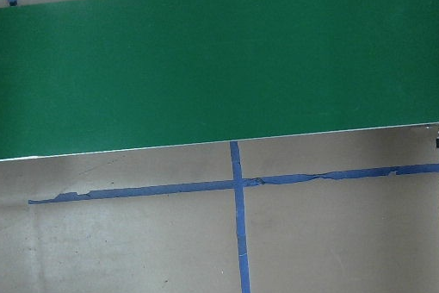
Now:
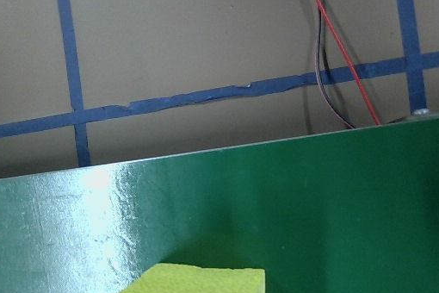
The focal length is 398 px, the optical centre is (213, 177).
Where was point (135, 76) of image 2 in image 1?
out of view
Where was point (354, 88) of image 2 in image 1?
out of view
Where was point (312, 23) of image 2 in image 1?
out of view
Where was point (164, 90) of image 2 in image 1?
out of view
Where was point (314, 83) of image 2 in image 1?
out of view
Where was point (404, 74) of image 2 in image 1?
out of view
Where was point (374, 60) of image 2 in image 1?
out of view
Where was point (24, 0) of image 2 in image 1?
out of view
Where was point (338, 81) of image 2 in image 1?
out of view
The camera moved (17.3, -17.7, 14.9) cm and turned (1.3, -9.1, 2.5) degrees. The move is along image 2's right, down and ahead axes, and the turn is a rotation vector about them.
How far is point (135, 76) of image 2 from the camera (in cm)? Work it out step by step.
Match in image 1: out of view, so can't triangulate
Depth by eye ≈ 29.5 cm
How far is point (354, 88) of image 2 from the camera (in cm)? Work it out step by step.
Match in image 1: out of view, so can't triangulate
Depth by eye ≈ 26.8 cm
